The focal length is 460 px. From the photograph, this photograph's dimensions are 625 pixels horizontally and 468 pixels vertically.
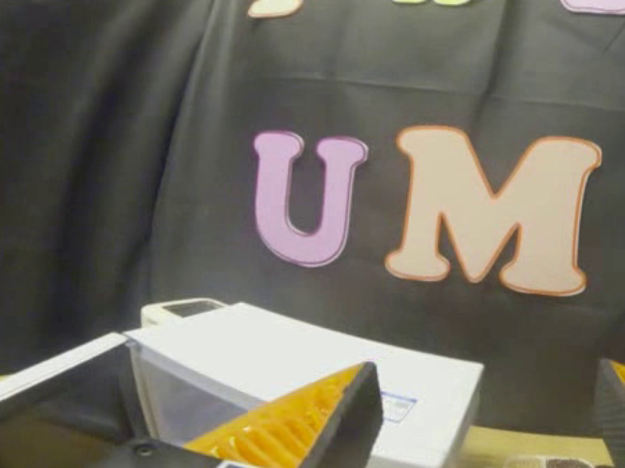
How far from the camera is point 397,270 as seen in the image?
80.3 cm

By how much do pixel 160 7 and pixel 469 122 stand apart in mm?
870

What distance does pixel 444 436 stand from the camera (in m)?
0.389

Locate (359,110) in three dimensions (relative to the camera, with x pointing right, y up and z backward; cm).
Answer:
(8.3, 26.9, -82.6)

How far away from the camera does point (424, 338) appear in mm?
790

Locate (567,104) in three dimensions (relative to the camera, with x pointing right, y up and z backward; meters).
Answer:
(0.413, 0.246, -0.616)

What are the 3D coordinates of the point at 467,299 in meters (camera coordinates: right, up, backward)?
(0.265, -0.136, -0.739)

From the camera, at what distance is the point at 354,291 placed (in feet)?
2.811

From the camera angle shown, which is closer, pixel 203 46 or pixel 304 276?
pixel 304 276

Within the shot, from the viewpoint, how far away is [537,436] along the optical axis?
692mm

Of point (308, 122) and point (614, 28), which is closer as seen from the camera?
point (614, 28)

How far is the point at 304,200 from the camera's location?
2.962 ft

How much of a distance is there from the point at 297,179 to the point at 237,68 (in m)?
0.359

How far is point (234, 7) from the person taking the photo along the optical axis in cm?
100.3

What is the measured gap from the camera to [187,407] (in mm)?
558

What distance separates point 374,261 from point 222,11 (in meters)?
0.821

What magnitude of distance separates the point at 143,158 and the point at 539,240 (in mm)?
939

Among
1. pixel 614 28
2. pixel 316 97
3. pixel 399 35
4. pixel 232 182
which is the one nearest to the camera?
pixel 614 28

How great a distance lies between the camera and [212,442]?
107mm

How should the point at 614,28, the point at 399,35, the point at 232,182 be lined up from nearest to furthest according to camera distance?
the point at 614,28 → the point at 399,35 → the point at 232,182

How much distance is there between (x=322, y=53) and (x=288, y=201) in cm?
35.5

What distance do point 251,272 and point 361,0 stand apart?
2.288 ft

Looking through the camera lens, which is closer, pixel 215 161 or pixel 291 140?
pixel 291 140
